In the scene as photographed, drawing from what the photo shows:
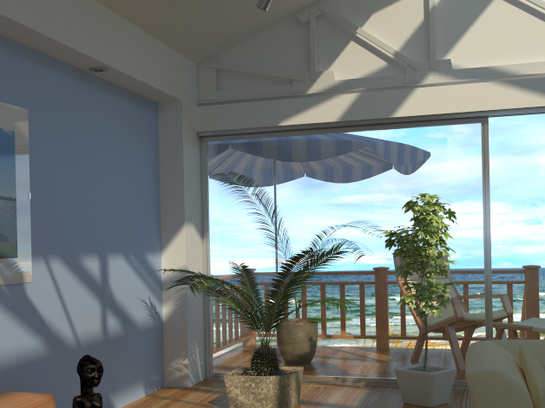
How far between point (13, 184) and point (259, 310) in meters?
1.89

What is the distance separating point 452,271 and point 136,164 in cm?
244

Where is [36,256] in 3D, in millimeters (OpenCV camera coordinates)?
(-1297, 290, 4140)

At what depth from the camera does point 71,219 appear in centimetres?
454

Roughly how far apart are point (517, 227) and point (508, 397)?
974 cm

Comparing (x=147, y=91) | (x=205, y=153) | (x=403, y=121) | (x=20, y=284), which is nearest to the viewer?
(x=20, y=284)

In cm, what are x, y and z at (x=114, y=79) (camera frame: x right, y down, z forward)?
(-104, -82, 506)

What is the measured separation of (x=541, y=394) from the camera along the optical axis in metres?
2.64

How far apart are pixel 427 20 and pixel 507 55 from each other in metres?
0.62

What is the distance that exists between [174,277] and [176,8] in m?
2.00

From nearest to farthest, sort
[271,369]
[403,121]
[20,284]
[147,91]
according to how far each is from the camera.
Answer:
[20,284]
[271,369]
[147,91]
[403,121]

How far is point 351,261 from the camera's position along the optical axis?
19.5 feet

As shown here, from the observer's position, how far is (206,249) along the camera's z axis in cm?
623

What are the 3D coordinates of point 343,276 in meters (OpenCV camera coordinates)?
(0.54, 0.56, 5.97)

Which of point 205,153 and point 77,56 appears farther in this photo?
point 205,153

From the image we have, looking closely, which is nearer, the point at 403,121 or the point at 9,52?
the point at 9,52

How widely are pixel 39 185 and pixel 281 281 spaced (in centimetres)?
161

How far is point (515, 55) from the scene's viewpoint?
572 cm

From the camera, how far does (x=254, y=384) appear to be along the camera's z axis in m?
4.88

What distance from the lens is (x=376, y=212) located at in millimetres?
5926

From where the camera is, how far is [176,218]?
19.2 ft

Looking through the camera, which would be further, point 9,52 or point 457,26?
point 457,26

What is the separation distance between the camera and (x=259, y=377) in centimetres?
487
